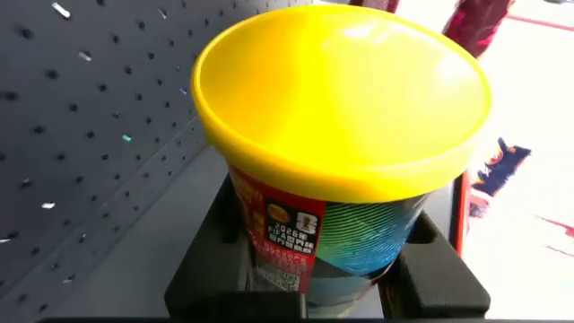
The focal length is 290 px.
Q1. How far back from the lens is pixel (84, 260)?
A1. 243 millimetres

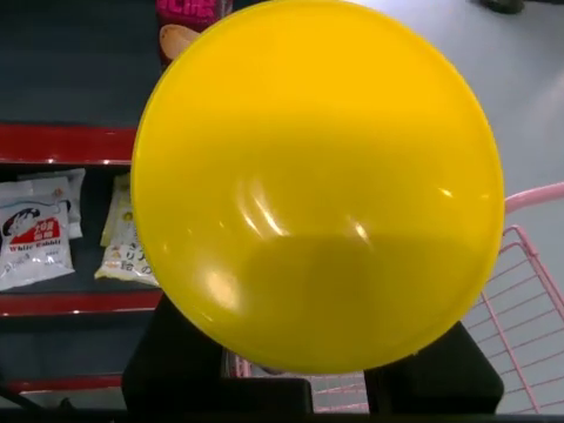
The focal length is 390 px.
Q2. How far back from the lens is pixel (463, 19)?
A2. 2725 millimetres

